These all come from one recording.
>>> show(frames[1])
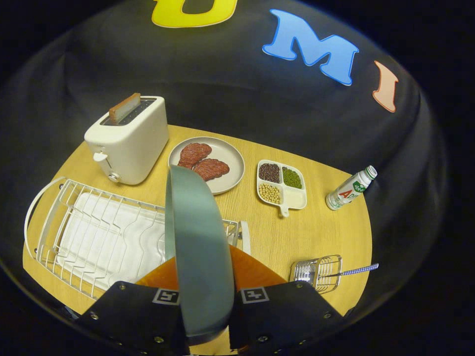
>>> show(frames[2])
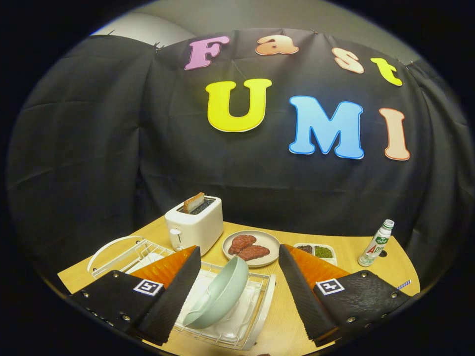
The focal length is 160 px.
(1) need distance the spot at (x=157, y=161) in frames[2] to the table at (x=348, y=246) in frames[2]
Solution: 103.3 cm
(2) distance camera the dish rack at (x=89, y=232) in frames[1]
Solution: 22.4 cm
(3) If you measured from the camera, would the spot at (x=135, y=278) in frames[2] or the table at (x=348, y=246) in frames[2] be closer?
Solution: The spot at (x=135, y=278) in frames[2]
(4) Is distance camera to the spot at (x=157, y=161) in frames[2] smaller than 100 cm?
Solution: Yes
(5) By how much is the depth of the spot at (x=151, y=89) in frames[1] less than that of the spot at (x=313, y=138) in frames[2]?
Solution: 19.3 cm
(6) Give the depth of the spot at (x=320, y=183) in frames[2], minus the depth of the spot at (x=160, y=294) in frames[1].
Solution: 60.0 cm
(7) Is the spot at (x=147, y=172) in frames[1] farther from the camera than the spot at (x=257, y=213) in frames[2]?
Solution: No
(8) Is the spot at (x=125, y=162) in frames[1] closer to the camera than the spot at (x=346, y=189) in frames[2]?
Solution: Yes
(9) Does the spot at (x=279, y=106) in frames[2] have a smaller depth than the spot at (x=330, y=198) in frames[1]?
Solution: No
